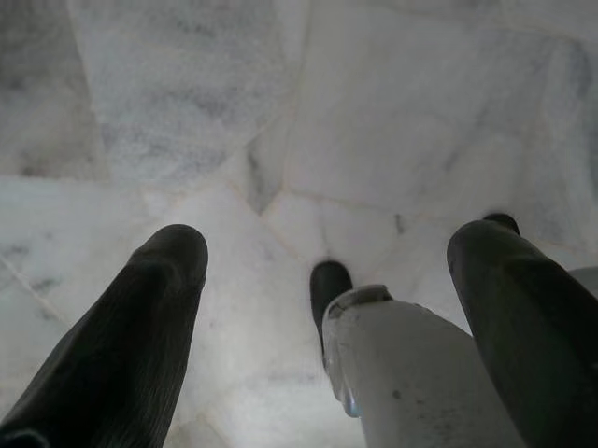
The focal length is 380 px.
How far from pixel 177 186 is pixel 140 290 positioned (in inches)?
22.03

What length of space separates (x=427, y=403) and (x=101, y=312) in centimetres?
10.6

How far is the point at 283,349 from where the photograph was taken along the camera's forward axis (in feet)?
2.016

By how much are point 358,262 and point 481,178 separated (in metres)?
0.234

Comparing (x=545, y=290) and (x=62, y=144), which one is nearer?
(x=545, y=290)

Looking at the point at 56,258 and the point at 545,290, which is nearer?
the point at 545,290

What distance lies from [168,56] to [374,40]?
314 mm

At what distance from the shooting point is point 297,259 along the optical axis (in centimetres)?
60.5

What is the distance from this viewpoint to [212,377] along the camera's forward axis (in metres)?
0.620

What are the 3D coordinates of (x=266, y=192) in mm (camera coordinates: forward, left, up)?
(599, 56, 49)

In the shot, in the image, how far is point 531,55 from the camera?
0.580m

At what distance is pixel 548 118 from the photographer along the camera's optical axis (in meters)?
0.587

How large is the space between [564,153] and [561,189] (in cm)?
5.5

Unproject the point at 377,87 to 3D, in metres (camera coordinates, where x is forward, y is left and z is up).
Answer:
(0.586, -0.115, 0.211)

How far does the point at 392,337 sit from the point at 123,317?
14.0 cm

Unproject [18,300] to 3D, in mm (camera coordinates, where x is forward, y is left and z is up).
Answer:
(615, 461, -124)

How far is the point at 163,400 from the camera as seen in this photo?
7.0 cm

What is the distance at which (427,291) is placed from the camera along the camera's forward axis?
0.609 m

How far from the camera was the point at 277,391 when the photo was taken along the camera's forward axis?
2.035ft

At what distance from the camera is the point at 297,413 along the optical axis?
2.045ft
